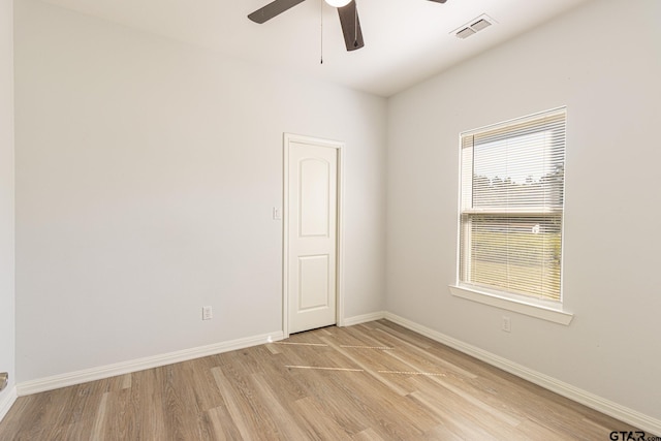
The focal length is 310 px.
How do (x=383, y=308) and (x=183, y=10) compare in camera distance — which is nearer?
(x=183, y=10)

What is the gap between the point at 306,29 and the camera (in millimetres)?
2486

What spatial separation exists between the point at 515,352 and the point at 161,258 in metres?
3.03

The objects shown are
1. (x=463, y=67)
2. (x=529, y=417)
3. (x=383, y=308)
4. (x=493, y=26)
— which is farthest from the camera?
(x=383, y=308)

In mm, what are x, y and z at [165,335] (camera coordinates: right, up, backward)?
(-1400, -974, -2670)

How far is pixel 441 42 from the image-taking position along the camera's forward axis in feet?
8.70

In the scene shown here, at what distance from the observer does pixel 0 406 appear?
1.94m

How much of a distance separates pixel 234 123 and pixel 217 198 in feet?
2.39

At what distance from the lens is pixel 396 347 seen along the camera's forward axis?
10.0 feet

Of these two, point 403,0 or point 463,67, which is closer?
point 403,0

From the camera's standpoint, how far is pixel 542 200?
7.98 ft

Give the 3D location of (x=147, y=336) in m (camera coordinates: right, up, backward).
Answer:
(-1.51, -0.96, -2.60)

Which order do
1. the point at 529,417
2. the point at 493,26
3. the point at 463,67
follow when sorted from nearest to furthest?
the point at 529,417 < the point at 493,26 < the point at 463,67

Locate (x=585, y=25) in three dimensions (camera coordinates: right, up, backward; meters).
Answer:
(1.75, 1.34, -2.16)

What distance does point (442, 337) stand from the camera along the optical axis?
10.4 feet

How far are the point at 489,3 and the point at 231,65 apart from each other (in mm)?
2155

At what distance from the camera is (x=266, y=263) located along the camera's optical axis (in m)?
3.15

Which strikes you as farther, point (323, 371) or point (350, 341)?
point (350, 341)

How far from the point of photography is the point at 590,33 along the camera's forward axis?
213 centimetres

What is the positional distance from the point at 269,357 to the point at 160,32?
290cm

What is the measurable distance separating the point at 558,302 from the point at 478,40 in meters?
2.17

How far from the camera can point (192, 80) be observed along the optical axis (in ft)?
9.04

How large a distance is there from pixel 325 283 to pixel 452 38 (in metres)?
2.65
